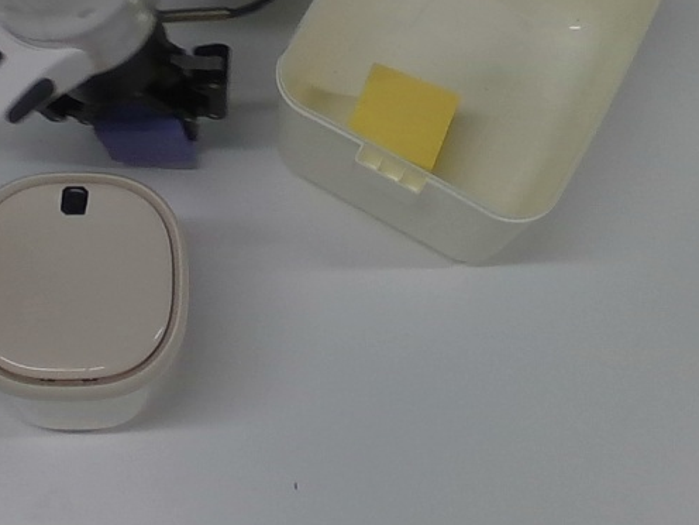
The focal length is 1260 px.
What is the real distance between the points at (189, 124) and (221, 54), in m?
0.084
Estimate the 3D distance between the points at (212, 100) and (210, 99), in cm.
0.1
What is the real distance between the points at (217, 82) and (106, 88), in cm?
7.8
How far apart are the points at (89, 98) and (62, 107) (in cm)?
9.4
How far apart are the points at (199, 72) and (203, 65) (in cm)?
0.6
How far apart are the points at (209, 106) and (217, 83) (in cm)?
3.7
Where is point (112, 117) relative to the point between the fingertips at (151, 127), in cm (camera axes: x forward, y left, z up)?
0.2, 2.8, 0.7
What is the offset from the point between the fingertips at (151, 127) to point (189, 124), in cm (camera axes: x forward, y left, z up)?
-3.2, -2.7, 0.3
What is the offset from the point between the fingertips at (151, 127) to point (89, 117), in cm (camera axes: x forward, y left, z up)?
-4.2, 4.0, 0.8
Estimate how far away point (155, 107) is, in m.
0.803
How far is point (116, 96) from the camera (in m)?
0.741
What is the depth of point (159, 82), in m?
0.780
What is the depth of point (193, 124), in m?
0.853
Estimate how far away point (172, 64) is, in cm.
77.5
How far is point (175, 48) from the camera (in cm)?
77.4
